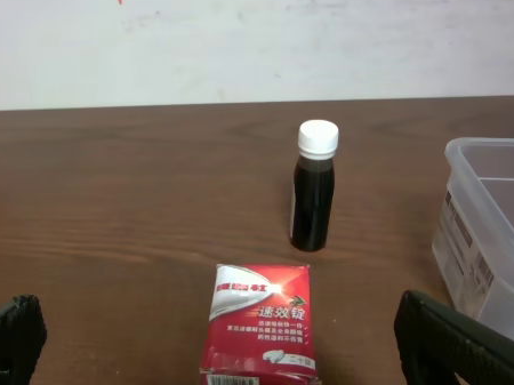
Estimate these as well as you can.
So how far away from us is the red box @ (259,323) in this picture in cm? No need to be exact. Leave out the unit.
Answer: 23
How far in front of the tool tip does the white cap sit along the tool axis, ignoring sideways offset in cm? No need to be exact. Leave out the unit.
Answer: 19
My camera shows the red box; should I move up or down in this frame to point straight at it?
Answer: down
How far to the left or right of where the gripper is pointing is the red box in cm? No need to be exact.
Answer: right by 3
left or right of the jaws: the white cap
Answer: right
